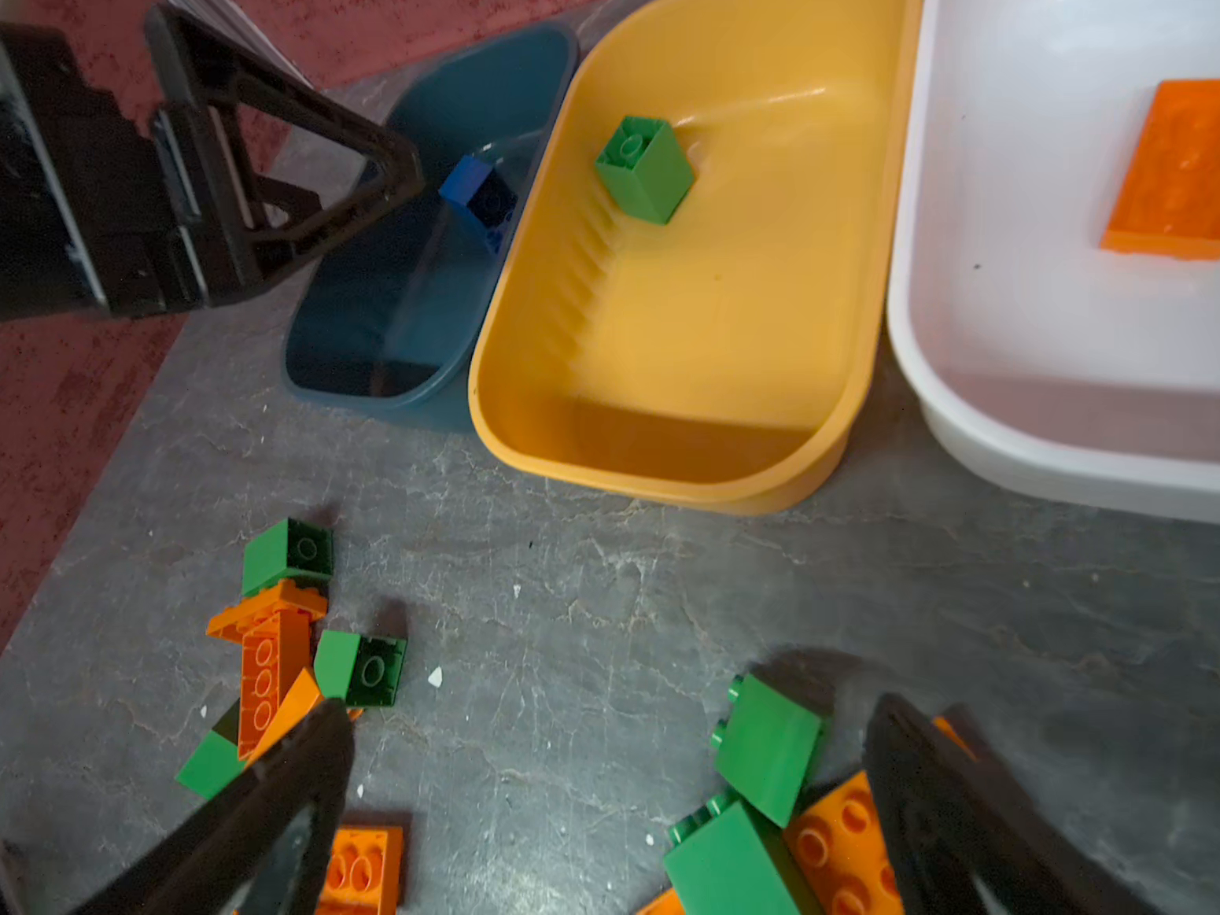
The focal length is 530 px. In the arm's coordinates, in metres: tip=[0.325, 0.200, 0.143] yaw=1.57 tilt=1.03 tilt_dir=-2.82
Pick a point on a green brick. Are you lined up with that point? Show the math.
Green brick: pixel (644, 169)
Going straight down, the gripper lands at: (745, 727)
Error right in the picture ≈ -0.013 m
Error up in the picture ≈ 0.237 m
Picture right, in the arm's axes = (cos(yaw), sin(yaw)) = (cos(1.57), sin(1.57)) = (0.001, 1.000)
Picture up, in the arm's axes = (-sin(yaw), cos(yaw)) = (-1.000, 0.001)
Move = error right × picture right + error up × picture up = -0.013 × (0.001, 1.000) + 0.237 × (-1.000, 0.001) = (-0.237, -0.013) m
New position = tip + move = (0.325, 0.200) + (-0.237, -0.013) = (0.088, 0.187) m
Distance to move = √((-0.237)² + (-0.013)²) = 0.237 m
Lined up (within 0.02 m)? 0.237 ≥ 0.02, so no
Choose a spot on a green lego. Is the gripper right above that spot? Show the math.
Green lego: pixel (764, 743)
Going straight down, the gripper lands at: (745, 727)
Error right in the picture ≈ 0.007 m
Error up in the picture ≈ -0.004 m
Picture right, in the arm's axes = (cos(yaw), sin(yaw)) = (cos(1.57), sin(1.57)) = (0.001, 1.000)
Picture up, in the arm's axes = (-sin(yaw), cos(yaw)) = (-1.000, 0.001)
Move = error right × picture right + error up × picture up = 0.007 × (0.001, 1.000) + (-0.004) × (-1.000, 0.001) = (0.004, 0.007) m
New position = tip + move = (0.325, 0.200) + (0.004, 0.007) = (0.329, 0.207) m
Distance to move = √(0.004² + 0.007²) = 0.008 m
Lined up (within 0.02 m)? 0.008 < 0.02, so yes
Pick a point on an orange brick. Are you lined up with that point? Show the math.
Orange brick: pixel (1179, 212)
Going straight down, the gripper lands at: (745, 727)
Error right in the picture ≈ 0.168 m
Error up in the picture ≈ 0.146 m
Picture right, in the arm's axes = (cos(yaw), sin(yaw)) = (cos(1.57), sin(1.57)) = (0.001, 1.000)
Picture up, in the arm's axes = (-sin(yaw), cos(yaw)) = (-1.000, 0.001)
Move = error right × picture right + error up × picture up = 0.168 × (0.001, 1.000) + 0.146 × (-1.000, 0.001) = (-0.146, 0.168) m
New position = tip + move = (0.325, 0.200) + (-0.146, 0.168) = (0.179, 0.368) m
Distance to move = √((-0.146)² + 0.168²) = 0.223 m
Lined up (within 0.02 m)? 0.223 ≥ 0.02, so no
